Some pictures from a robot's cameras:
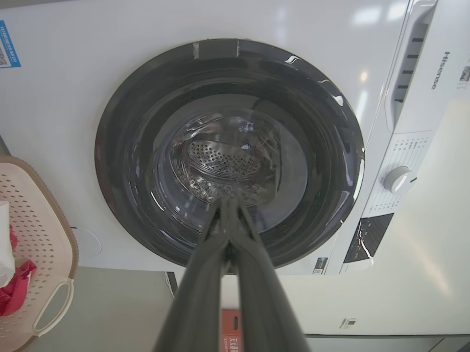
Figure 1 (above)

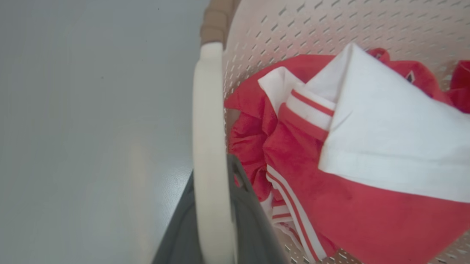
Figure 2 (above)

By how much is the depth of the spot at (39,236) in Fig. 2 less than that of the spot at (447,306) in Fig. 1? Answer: 92.9 centimetres.
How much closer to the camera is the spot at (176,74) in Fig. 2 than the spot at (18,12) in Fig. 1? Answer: 11.4 centimetres.
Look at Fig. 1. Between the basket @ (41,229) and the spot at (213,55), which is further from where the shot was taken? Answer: The basket @ (41,229).
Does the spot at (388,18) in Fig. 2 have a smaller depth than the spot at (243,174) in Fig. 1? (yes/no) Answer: Yes.
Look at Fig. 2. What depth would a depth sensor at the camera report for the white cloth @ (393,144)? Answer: 13.1 centimetres.
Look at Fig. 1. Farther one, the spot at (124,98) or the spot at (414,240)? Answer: The spot at (414,240).
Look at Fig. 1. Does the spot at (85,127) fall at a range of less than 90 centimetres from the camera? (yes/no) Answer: Yes.
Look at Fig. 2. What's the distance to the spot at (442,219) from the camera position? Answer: 14.1 centimetres.
